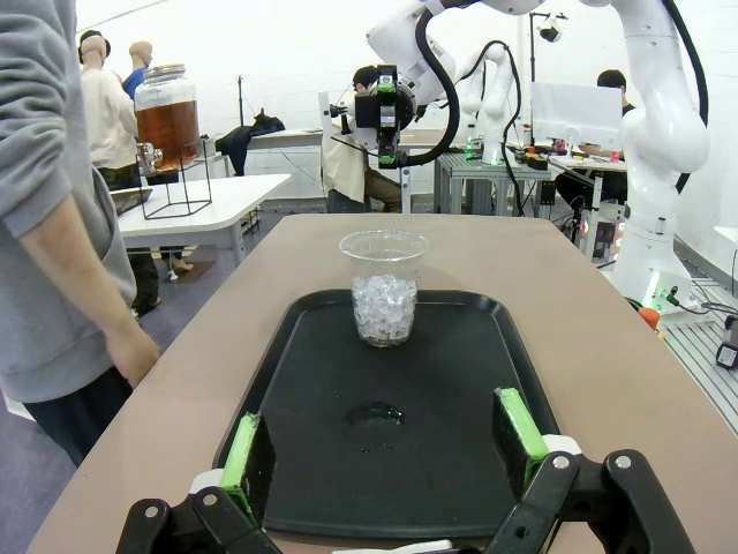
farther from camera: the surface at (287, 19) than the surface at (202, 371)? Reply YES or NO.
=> YES
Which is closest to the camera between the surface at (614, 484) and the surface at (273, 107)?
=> the surface at (614, 484)
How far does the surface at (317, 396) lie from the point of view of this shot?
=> 37.5 cm
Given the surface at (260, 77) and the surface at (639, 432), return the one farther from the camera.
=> the surface at (260, 77)
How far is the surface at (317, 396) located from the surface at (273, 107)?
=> 373.1 cm
